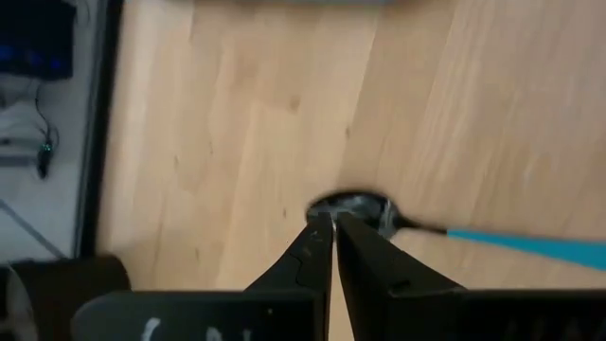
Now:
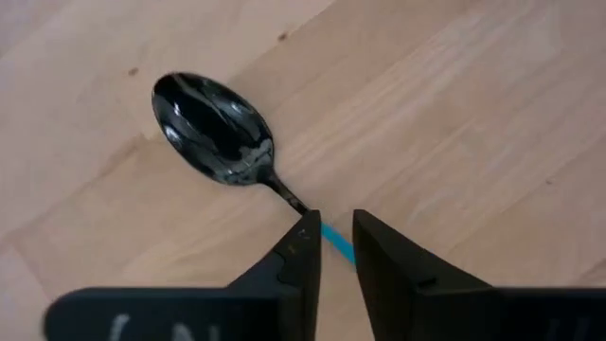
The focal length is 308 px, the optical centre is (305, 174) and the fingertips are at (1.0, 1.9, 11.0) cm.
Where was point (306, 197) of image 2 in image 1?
[435, 221]
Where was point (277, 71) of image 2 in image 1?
[360, 152]
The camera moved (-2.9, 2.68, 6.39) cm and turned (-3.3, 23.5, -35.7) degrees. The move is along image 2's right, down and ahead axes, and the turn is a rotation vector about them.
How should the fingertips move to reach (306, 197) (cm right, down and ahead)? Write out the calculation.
In image 1: (435, 221)
Lens distortion: small
With the camera's turn undone = (435, 221) rotated by (3.3, -23.5, 35.7) degrees = (267, 227)
Shift in x = 267 - 306 = -39 px
Pixels from centre = 267 - 305 = -38 px
Depth = (focal length · move right - pixels from centre · move ahead) / shift = (308 · (-2.9) - (-38) · 6.39) / (-39) = (-893.2 - (-242.82)) / (-39) = -650.38 / (-39) = 16.7 cm
Right of the camera = (x - centre x) · depth / focal length = (306 - 305) · 16.7 / 308 = 0.1 cm
Down from the camera = (y - centre y) · depth / focal length = (197 - 174) · 16.7 / 308 = 1.2 cm
From the fingertips = (right, down, depth) - fingertips = (0.1, 1.2, 16.7) - (1.0, 1.9, 11.0) = (-0.9, -0.7, 5.7) cm
Would closing now pinch that exact spot? no
